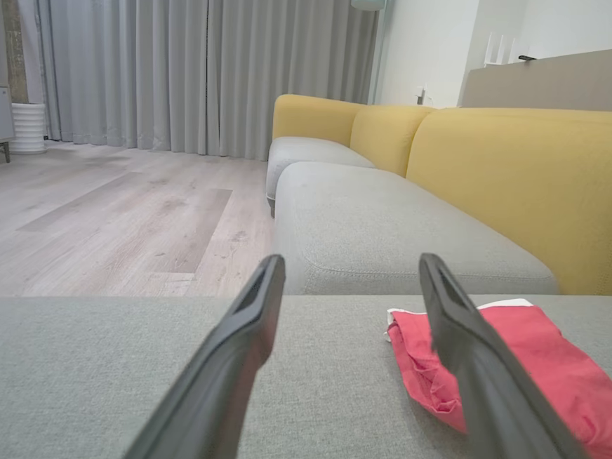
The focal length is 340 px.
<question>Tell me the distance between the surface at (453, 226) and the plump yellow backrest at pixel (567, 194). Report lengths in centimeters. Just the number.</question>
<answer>25.6</answer>
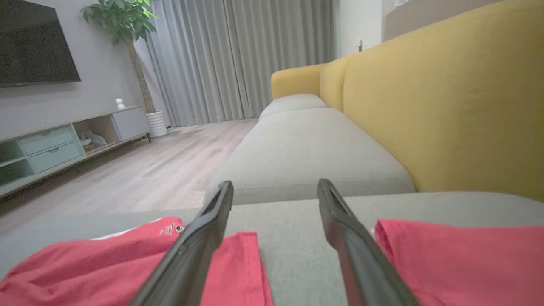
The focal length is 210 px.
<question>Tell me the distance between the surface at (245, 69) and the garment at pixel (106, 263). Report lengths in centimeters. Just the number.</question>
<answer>351.4</answer>
